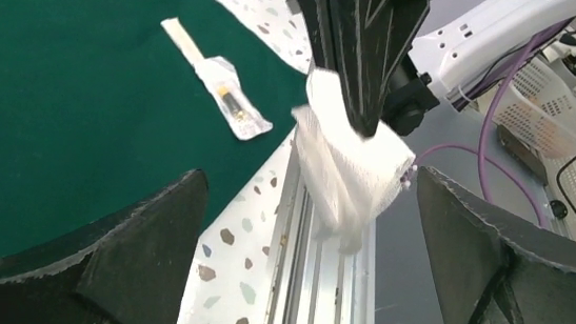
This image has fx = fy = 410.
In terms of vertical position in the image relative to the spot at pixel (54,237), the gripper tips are further up.
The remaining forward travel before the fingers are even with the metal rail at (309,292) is 1.9 in.
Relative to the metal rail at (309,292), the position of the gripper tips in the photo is higher.
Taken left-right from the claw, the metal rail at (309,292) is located 0.7 in to the left.
